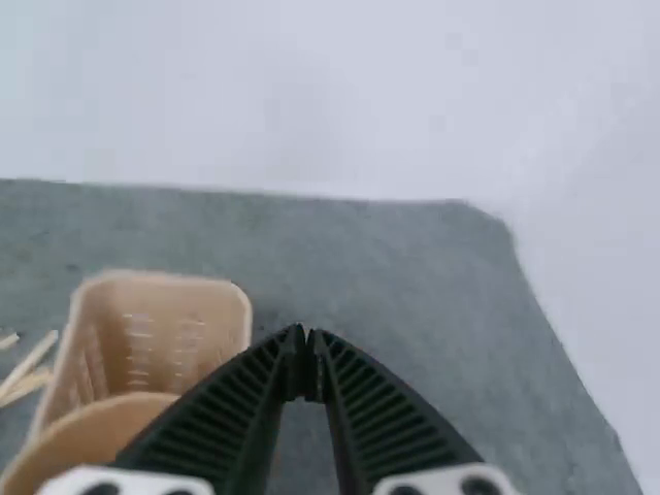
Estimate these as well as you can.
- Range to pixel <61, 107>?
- 14.2 inches
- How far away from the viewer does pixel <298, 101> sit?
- 15.6 inches
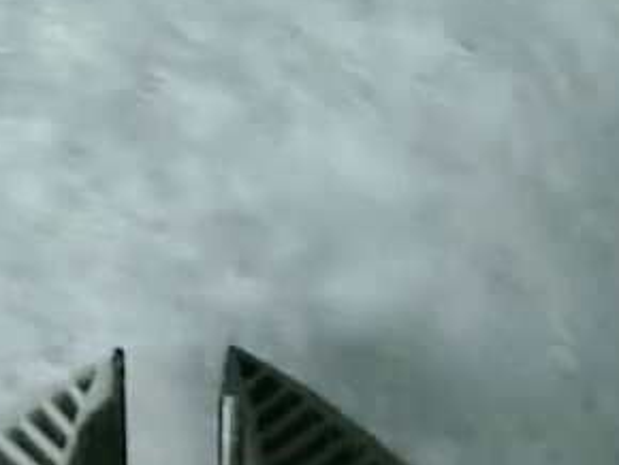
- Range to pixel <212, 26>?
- 6.3 inches
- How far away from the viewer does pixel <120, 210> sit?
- 6.2 inches
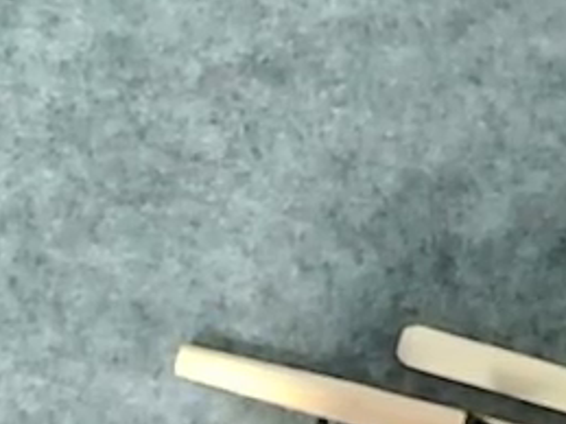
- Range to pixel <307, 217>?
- 5.4 inches
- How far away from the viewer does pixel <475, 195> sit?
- 5.3 inches
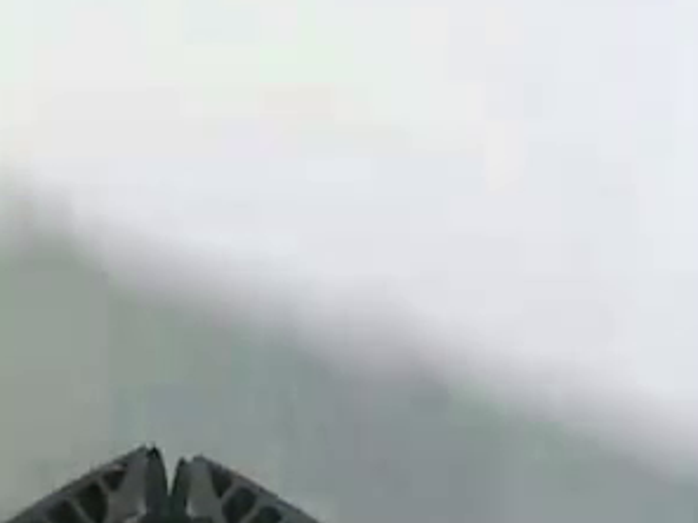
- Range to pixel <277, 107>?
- 18.9 inches
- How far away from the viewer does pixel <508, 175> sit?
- 17.2 inches
